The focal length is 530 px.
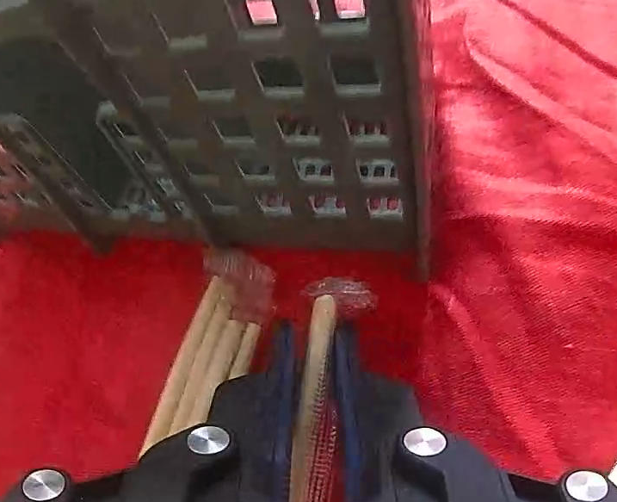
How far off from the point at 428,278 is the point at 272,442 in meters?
0.070

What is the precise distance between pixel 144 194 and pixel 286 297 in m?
0.053

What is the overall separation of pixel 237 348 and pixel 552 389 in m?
0.082

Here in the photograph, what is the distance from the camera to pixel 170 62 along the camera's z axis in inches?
3.56

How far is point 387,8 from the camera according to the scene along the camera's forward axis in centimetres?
7.1

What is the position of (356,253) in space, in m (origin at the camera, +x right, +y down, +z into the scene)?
(0.013, 0.001, 0.147)

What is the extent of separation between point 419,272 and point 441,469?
0.069 metres

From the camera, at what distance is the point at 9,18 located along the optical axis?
0.275 feet

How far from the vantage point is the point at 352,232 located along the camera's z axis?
13.7cm

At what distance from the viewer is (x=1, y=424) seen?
14.4 cm

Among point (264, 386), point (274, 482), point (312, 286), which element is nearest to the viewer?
point (274, 482)

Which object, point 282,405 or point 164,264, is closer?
point 282,405

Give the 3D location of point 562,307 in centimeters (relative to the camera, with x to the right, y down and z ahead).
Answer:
(6.3, 1.5, 12.1)

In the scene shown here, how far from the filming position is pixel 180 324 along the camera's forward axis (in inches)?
5.91

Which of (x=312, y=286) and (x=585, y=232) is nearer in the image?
(x=585, y=232)

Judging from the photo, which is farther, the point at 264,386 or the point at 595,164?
the point at 595,164

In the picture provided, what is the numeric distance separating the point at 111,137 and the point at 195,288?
54 mm

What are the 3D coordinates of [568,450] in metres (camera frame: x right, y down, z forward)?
(0.060, 0.048, 0.107)

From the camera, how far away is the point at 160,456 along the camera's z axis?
0.078 meters

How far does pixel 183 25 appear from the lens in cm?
8.2

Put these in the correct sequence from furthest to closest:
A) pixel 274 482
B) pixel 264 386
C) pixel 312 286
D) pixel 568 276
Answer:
pixel 312 286, pixel 568 276, pixel 264 386, pixel 274 482

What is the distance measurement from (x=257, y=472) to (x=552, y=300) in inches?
3.33

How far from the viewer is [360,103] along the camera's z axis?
9.2 centimetres
